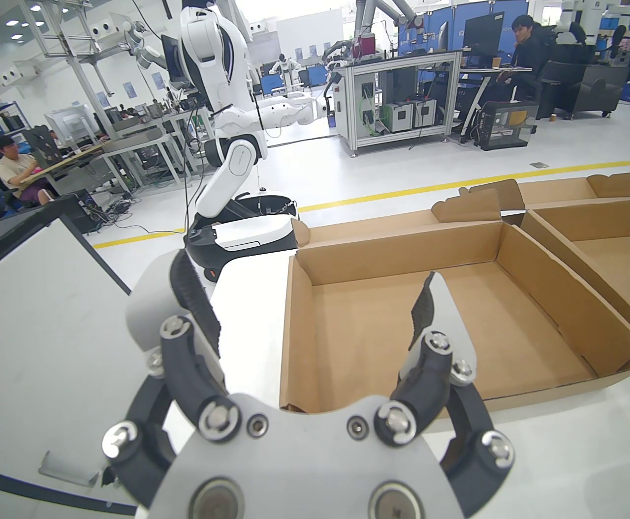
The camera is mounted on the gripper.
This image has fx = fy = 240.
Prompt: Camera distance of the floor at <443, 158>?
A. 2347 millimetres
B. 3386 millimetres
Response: A. 2347 millimetres

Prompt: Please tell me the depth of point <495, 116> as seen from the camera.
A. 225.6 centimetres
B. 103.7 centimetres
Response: A. 225.6 centimetres

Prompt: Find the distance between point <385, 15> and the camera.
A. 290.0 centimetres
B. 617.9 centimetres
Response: A. 290.0 centimetres

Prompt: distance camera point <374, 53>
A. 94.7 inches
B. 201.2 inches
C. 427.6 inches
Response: A. 94.7 inches

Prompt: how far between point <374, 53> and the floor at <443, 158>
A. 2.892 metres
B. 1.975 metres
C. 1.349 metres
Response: C. 1.349 metres

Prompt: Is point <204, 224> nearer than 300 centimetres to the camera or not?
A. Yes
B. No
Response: A. Yes

